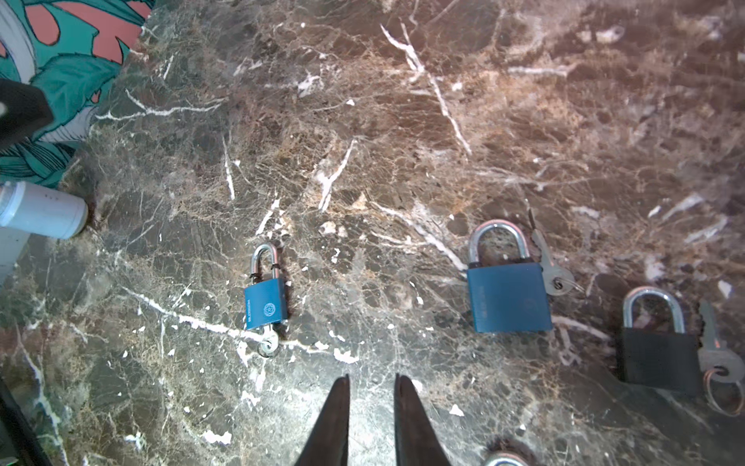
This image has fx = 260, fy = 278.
> If the gripper must move toward the blue padlock at (508, 298), should it shift right or left in this view?
Right
> Suppose a fan blew on the key at (551, 263) from the side that faces the centre of the picture. Which way would it get pushed, right or left?
Right
